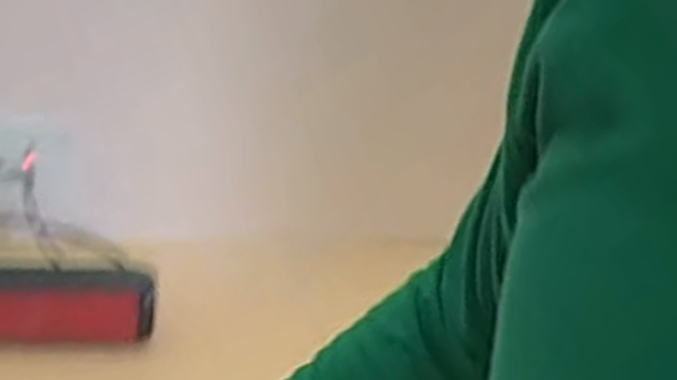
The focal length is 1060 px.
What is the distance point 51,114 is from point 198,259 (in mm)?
175

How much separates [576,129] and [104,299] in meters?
0.591

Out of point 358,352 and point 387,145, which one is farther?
point 387,145

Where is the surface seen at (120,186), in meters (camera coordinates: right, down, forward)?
(-0.197, -0.003, 0.942)

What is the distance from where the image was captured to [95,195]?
938 mm

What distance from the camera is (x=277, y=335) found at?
2.917ft

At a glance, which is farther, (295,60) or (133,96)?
(133,96)

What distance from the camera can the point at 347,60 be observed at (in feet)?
2.579

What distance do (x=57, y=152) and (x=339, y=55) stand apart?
0.899 feet

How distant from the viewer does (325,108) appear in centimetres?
80.5

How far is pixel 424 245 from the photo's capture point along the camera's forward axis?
0.942 m

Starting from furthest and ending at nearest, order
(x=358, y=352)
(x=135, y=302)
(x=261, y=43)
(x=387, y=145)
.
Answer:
(x=387, y=145) → (x=135, y=302) → (x=261, y=43) → (x=358, y=352)

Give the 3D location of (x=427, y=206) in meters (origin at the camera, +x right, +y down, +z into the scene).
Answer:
(0.077, 0.015, 0.936)

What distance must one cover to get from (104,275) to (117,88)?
0.179m

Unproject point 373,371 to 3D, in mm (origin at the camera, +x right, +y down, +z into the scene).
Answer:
(14, 77, 453)

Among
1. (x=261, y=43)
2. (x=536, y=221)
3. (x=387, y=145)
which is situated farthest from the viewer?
(x=387, y=145)

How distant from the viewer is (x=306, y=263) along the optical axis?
2.983ft

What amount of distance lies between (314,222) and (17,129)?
0.259 metres

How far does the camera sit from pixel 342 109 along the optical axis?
2.696 feet

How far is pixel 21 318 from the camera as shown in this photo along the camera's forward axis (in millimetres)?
761

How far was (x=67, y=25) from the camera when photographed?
2.513 feet

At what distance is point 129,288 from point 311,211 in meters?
0.184
